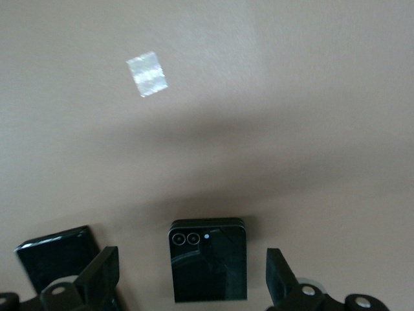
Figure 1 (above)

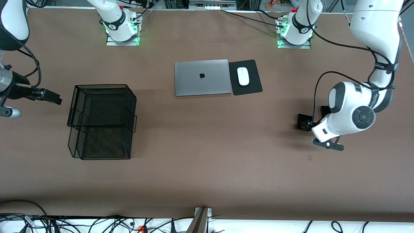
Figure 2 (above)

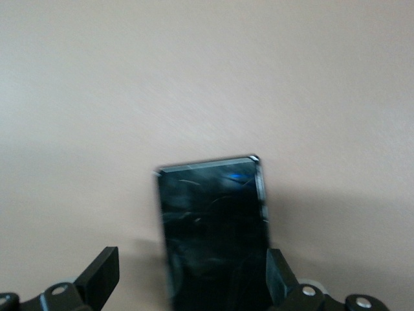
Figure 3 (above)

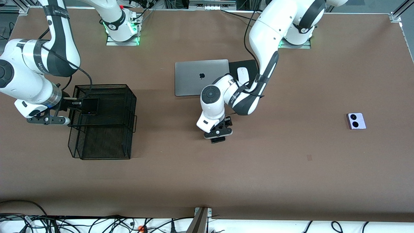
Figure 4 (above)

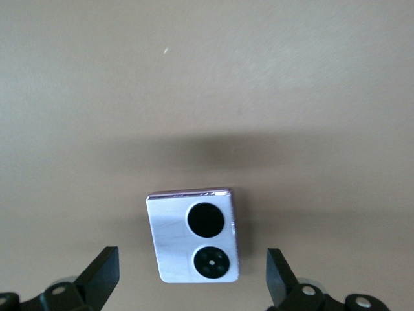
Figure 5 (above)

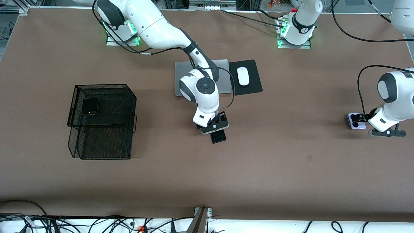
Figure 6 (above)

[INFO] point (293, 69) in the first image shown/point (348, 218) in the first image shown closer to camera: Point (293, 69) in the first image shown.
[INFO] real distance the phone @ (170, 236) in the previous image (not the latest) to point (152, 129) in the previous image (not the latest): 9.4cm.
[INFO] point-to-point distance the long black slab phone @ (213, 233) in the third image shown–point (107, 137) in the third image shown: 10.0cm.
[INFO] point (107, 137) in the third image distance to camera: 17.8cm.
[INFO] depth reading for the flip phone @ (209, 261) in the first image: 23.3cm.
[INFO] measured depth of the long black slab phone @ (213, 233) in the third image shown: 16.7cm.
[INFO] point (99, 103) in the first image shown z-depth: 21.1cm.
